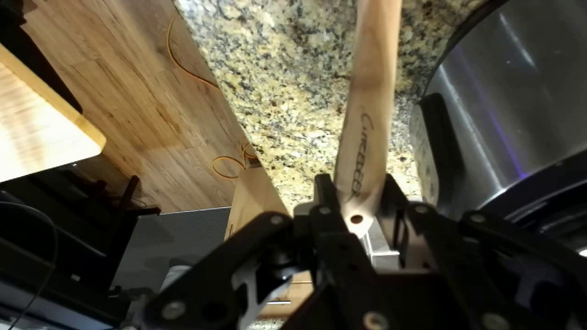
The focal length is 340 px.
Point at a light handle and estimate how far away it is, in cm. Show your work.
Location: (369, 101)
Edge pixels: (345, 113), (391, 120)
Apparent size = sqrt((391 - 345)^2 + (120 - 113)^2) = 47 px
Physical size ≈ 2.0 cm
Distance = focal length * physical size / apparent size = 340 * 2.0 / 47 = 14.5 cm
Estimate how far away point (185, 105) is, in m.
1.569
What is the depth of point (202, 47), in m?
0.330
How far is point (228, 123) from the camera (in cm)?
164.3
